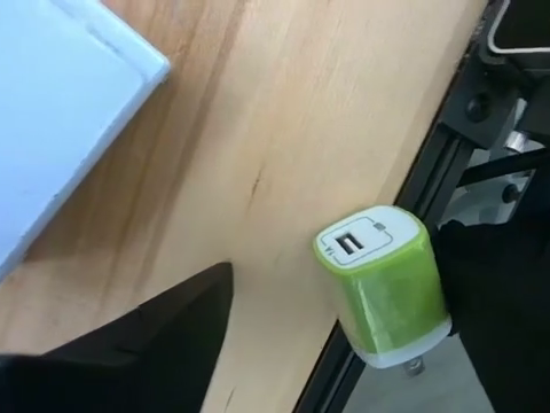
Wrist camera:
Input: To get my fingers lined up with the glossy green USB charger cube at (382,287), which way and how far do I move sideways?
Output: Right by 1 cm
